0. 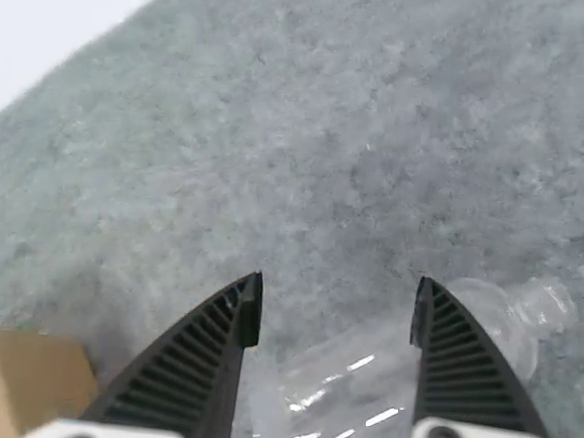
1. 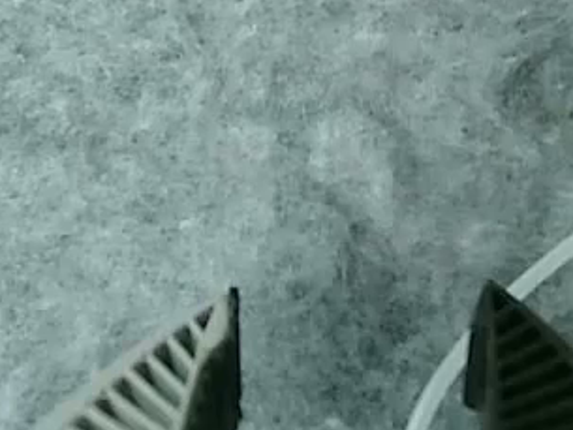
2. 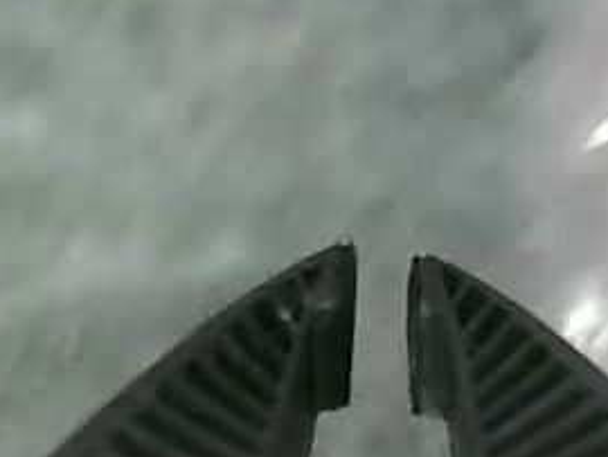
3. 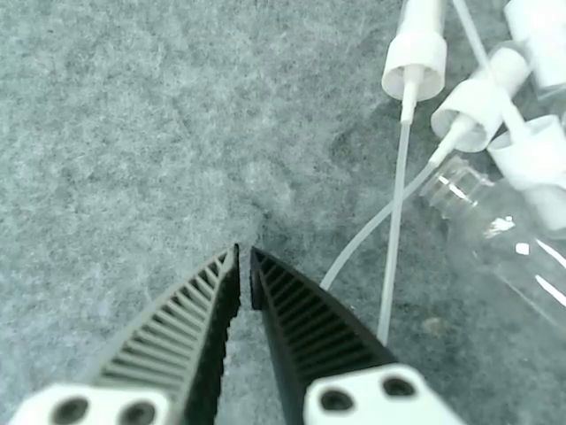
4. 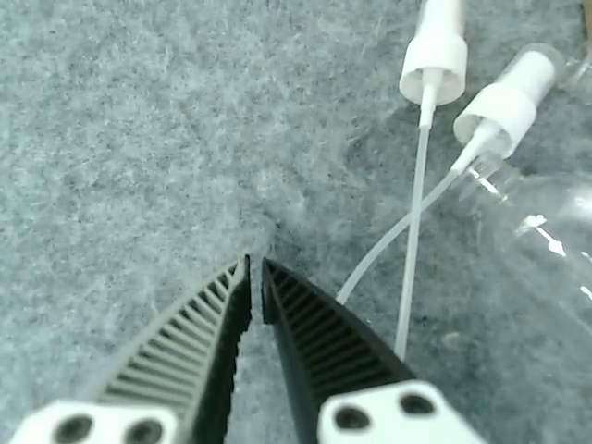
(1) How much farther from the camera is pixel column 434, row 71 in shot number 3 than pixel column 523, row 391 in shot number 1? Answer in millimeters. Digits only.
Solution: 31
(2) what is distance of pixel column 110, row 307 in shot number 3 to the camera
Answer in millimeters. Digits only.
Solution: 142
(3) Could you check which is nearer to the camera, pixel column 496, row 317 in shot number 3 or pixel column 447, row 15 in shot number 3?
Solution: pixel column 496, row 317 in shot number 3
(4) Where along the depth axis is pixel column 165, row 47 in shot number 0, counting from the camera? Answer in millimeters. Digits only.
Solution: 326
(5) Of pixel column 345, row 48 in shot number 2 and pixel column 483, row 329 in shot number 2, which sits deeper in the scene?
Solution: pixel column 345, row 48 in shot number 2
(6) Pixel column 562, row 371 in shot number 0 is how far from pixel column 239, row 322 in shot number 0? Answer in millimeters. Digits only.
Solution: 128
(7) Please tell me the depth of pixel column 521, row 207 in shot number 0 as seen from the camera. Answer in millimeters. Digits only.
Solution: 189
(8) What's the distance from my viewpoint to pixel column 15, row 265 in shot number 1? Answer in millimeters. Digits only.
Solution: 154
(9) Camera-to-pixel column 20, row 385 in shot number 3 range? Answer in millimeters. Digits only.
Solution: 139
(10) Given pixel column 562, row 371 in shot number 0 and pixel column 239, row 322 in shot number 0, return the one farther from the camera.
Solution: pixel column 562, row 371 in shot number 0
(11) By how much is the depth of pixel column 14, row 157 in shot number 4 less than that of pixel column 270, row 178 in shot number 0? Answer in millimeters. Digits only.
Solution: 107
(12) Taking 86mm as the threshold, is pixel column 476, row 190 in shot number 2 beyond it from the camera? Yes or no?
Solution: Yes
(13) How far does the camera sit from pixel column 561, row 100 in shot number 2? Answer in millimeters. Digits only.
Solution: 153
